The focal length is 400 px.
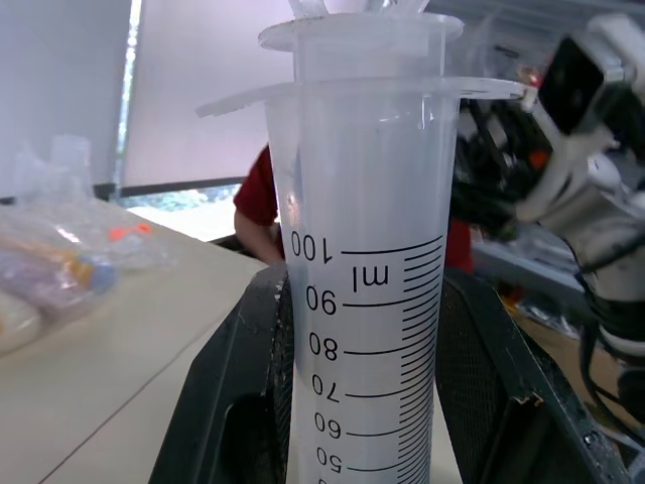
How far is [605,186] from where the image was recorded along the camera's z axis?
0.785 feet

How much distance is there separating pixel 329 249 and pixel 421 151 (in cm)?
2.4

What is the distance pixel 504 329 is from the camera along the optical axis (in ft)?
0.227

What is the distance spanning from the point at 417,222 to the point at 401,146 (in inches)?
0.55

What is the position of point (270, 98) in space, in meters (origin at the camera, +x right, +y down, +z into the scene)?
(-0.010, -0.027, 0.074)

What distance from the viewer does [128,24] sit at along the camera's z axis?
0.837 m

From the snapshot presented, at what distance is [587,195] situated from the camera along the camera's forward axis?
245 mm

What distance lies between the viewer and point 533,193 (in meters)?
0.253

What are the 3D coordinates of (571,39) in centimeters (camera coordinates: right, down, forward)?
(12.4, -10.2, 19.5)

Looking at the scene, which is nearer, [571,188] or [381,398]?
[381,398]

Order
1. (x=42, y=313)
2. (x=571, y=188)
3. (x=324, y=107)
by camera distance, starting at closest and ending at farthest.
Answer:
(x=324, y=107) < (x=571, y=188) < (x=42, y=313)

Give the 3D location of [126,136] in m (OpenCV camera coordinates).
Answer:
(-0.446, -0.245, 0.900)

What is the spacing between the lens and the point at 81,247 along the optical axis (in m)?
0.447

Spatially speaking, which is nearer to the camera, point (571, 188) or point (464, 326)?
point (464, 326)

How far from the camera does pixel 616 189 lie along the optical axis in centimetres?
24.0

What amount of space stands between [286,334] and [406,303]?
0.081ft

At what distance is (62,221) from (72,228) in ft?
0.055

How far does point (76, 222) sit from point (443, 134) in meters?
0.533

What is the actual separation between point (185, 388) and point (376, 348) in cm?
3.6

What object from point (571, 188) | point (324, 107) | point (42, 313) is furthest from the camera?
point (42, 313)

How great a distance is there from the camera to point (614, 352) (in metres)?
0.306

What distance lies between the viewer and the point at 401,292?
7.5 centimetres
